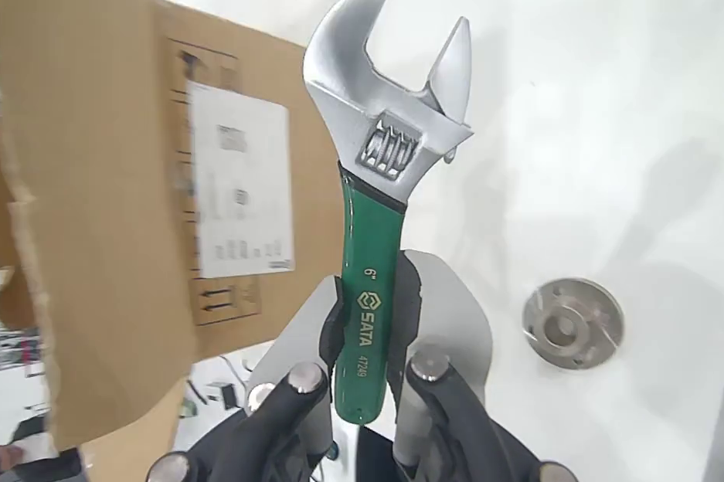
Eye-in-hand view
To grasp the round metal flange at pixel (571, 323), the gripper must open about 5.8 centimeters.
The camera sees the green-handled steel adjustable wrench at pixel (387, 119) at a depth of 10.4 centimeters.
